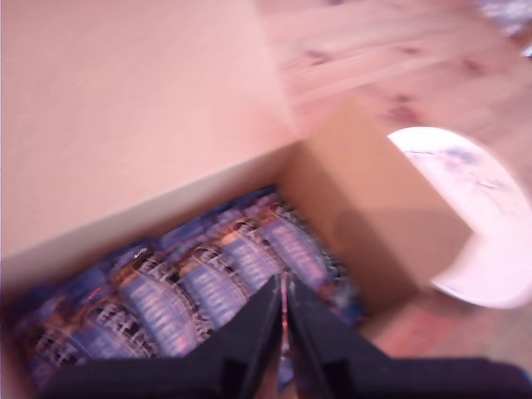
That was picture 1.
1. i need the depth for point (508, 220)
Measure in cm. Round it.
39 cm
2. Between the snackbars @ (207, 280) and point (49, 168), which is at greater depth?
the snackbars @ (207, 280)
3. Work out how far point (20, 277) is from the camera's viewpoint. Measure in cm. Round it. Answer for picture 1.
22 cm
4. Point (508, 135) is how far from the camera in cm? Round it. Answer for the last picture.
46 cm
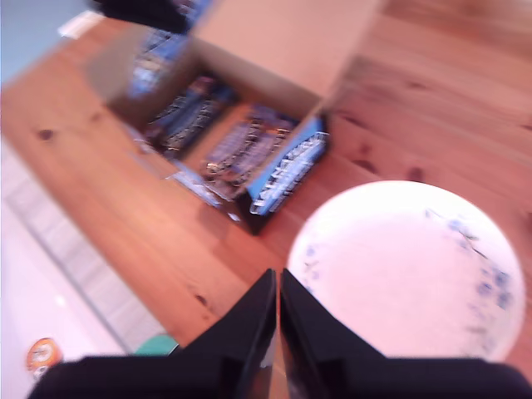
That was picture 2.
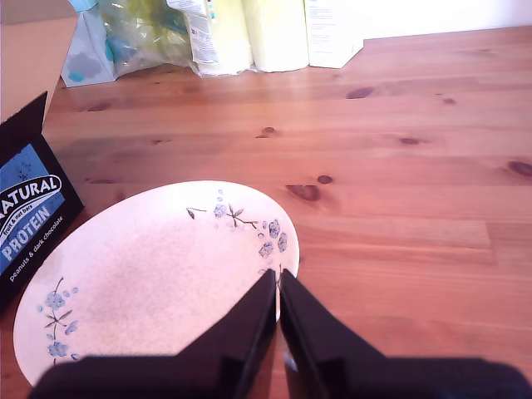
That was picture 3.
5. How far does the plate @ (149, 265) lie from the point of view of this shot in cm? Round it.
30 cm
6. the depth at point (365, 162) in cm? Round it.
38 cm
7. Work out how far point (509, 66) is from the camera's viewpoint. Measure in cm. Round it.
50 cm
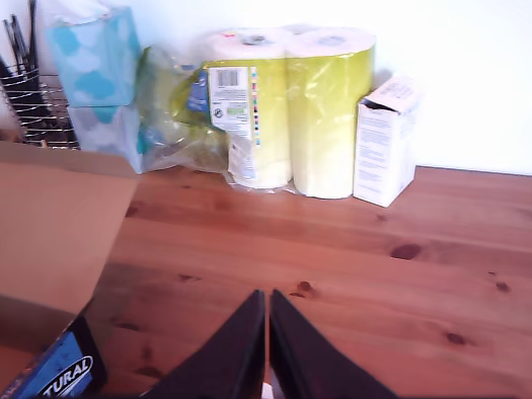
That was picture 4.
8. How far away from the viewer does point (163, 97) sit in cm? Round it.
74 cm
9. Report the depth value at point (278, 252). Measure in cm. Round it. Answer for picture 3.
28 cm
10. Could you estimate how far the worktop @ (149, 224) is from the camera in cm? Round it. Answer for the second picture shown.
46 cm
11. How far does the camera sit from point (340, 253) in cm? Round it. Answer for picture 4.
58 cm
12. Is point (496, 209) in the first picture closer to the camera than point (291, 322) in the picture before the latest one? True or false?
false
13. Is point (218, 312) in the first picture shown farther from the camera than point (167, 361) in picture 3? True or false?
true
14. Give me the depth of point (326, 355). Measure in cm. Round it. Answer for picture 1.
8 cm
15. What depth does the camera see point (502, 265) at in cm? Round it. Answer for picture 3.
26 cm
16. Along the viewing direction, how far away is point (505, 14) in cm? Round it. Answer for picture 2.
51 cm
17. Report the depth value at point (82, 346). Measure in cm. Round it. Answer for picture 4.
40 cm
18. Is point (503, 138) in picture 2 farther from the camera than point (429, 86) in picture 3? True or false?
false
